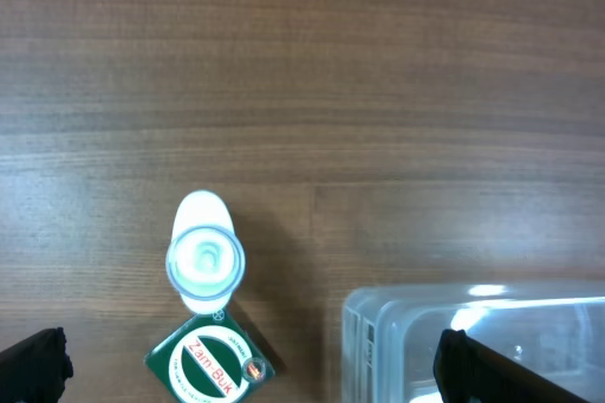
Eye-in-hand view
> Could you tell me the side and height adjustment to line the gripper up with the green Zam-Buk box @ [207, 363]? Give it in mm. Leave out the unit. Use signs: + is right and down.
[-30, 131]
> How far off is the green Zam-Buk box from whoever took this picture? Give it in mm. Leave out the unit.
255
> Is the container @ [555, 323] to the gripper's left or to its right?
right
